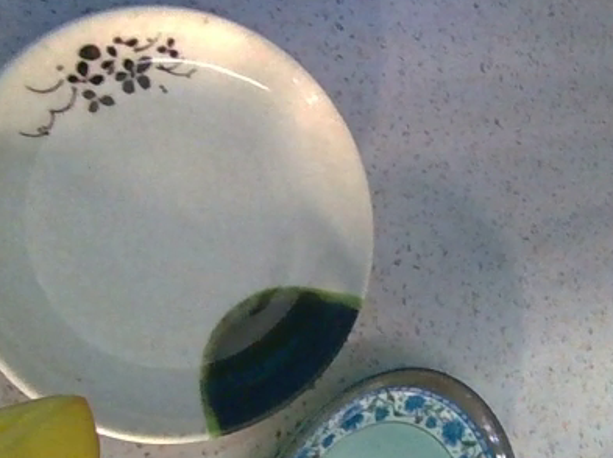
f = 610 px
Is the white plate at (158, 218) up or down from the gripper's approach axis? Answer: down
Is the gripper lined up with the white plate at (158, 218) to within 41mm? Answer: no
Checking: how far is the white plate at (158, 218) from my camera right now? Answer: 219mm
